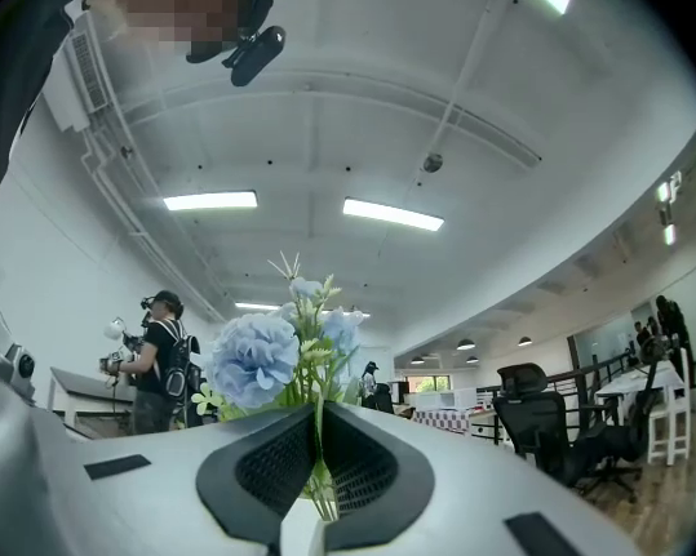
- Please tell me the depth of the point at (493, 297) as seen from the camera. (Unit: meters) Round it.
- Somewhere near 2.79 meters.
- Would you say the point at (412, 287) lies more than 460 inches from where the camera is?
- No
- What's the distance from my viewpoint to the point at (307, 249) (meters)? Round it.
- Its depth is about 4.06 meters.
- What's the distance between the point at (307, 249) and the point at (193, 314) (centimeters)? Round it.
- It's about 345 centimeters.
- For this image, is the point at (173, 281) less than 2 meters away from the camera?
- No
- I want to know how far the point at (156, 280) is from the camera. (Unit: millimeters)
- 2837 millimeters or so.
